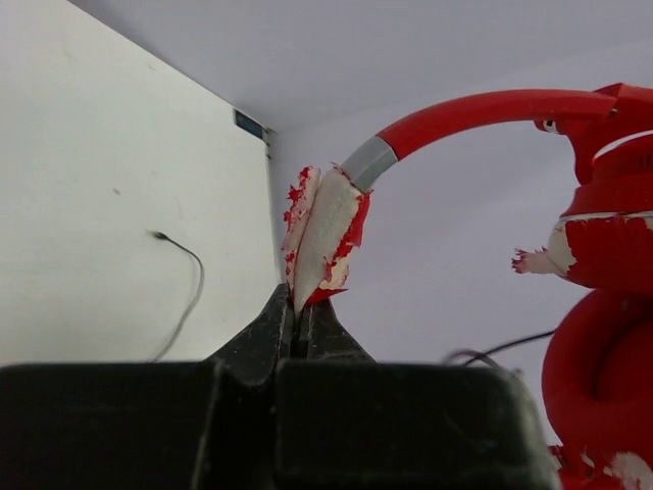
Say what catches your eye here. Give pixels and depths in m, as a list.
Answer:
- stiff headband [489,108]: 0.113 m

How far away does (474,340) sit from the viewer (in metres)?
0.762

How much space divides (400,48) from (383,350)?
0.564 meters

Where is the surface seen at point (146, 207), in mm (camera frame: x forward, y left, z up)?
(534, 230, 55)

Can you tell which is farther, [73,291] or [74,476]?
[73,291]

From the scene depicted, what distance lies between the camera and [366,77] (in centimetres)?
71.8

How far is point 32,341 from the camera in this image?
382 millimetres

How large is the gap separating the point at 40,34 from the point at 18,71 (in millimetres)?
57

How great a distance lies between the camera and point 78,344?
42.4 cm

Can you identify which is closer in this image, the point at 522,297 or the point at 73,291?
the point at 73,291

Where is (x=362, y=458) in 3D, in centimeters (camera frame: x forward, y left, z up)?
(3.0, -0.3, -1.6)

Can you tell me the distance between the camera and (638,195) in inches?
4.70

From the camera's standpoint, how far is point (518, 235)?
0.738 meters

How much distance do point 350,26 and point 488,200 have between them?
1.330ft

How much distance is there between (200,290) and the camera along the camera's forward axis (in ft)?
2.008

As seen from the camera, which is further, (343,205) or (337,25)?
(337,25)

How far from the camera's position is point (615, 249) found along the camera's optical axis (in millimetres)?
121
